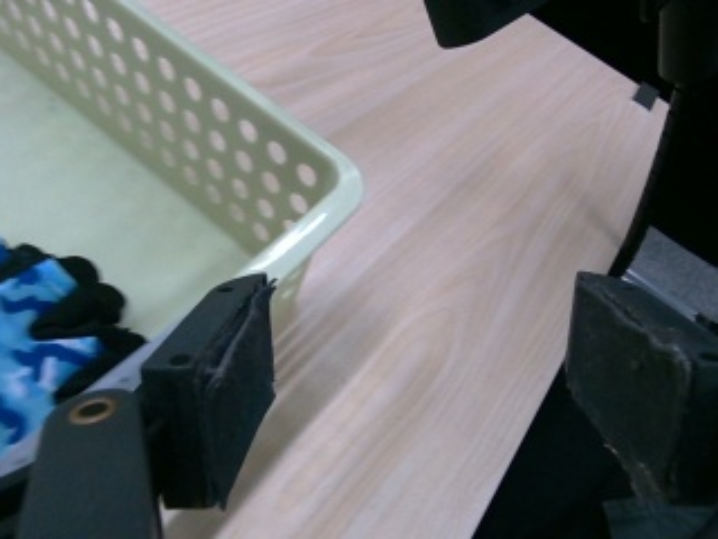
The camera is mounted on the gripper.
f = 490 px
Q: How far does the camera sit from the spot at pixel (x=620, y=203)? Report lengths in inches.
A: 13.9 in
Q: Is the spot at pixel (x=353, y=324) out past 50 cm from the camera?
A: No
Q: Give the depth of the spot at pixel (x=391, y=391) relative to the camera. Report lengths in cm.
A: 22.0 cm
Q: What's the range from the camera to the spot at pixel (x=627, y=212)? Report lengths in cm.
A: 34.8 cm
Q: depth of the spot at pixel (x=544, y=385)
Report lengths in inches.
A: 9.6 in
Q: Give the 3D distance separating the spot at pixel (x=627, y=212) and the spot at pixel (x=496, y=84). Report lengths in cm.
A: 15.2 cm
